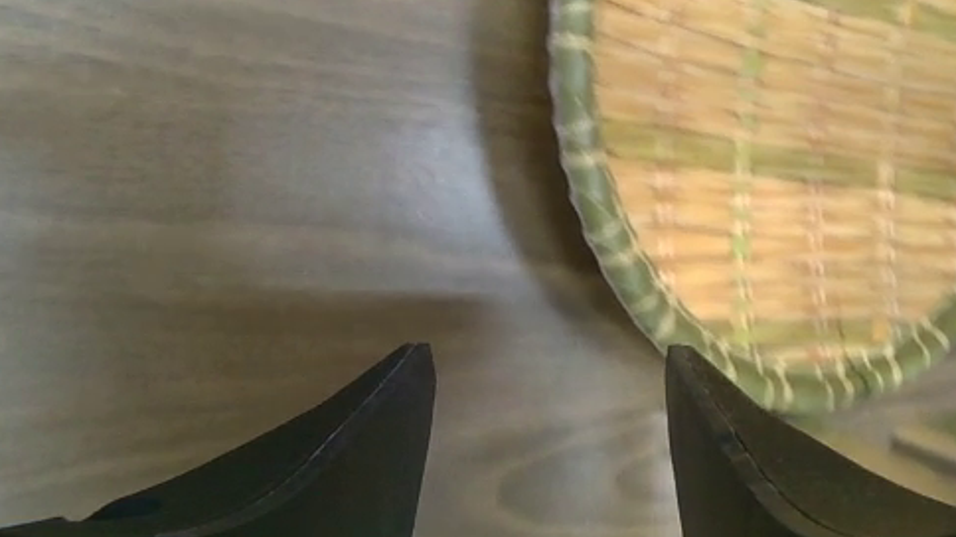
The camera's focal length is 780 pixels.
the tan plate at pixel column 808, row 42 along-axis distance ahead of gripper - 3.6 inches
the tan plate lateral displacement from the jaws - right by 2.6 inches
